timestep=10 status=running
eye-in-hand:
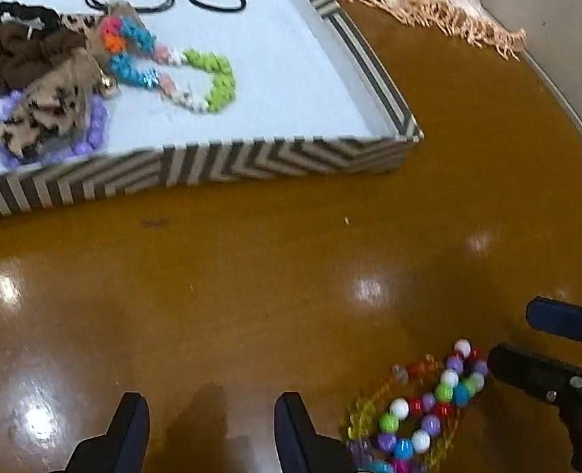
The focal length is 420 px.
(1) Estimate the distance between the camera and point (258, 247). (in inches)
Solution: 7.9in
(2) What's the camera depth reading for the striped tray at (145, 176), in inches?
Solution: 7.0in
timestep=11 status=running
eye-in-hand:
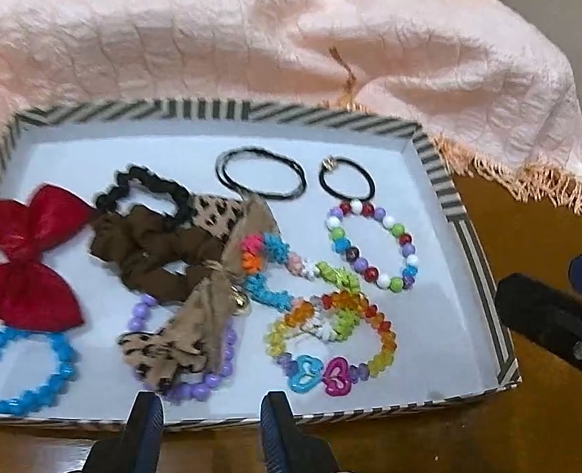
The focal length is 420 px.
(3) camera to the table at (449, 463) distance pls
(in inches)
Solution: 8.3in
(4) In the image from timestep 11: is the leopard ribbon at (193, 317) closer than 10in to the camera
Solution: Yep
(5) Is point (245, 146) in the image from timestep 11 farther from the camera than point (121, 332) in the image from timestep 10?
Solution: Yep
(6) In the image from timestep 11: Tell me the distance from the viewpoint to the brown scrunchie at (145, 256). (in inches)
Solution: 8.8in
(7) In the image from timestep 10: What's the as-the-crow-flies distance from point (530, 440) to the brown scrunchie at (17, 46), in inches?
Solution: 15.3in
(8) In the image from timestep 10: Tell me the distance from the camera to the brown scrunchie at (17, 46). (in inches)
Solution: 7.1in
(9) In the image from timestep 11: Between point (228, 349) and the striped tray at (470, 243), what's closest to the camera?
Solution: Point (228, 349)
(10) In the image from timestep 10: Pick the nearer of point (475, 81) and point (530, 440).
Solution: Point (530, 440)
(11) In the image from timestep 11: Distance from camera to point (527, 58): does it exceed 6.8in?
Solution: Yep
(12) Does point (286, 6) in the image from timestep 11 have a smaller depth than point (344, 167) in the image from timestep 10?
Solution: Nope
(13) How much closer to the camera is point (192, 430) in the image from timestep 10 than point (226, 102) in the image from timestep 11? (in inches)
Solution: 5.8in
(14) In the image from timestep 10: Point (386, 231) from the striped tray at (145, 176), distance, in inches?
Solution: 5.3in
